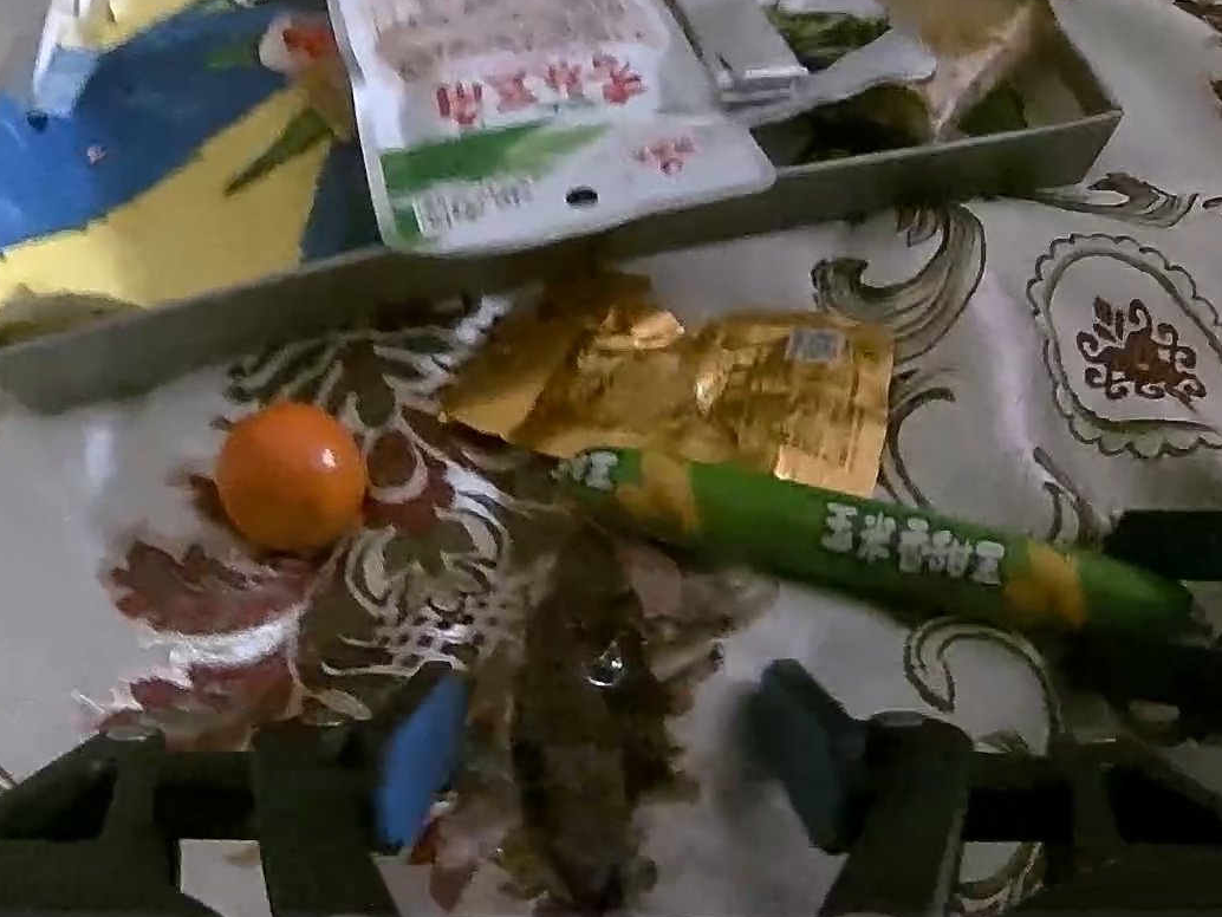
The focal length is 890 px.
**With col = 1 - int(2 * x / width), which index would the shallow grey tray near column 837, row 187 get, column 1 or column 0?**
column 0

**If this photo were flipped horizontally, which side would the shallow grey tray near column 837, row 187 be on, left or right?**
left

